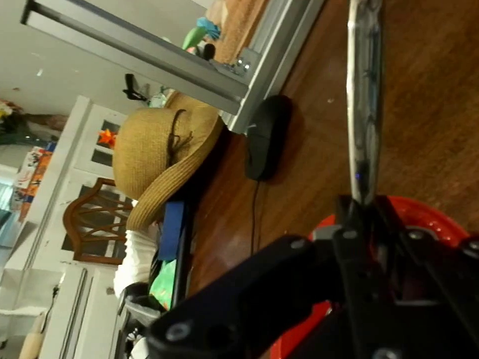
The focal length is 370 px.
Input: To keep the straw hat in view, which half of the photo should you cover, the left or right?
Output: right
Input: If a grayscale depth render shows close things white and distant things black, which would be whiter, the black mouse or the straw hat?
Output: the black mouse
Input: Which piece, left or right, would the straw hat land in if the picture were sliced top to bottom at a point between the straw hat and the black mouse?
Output: left
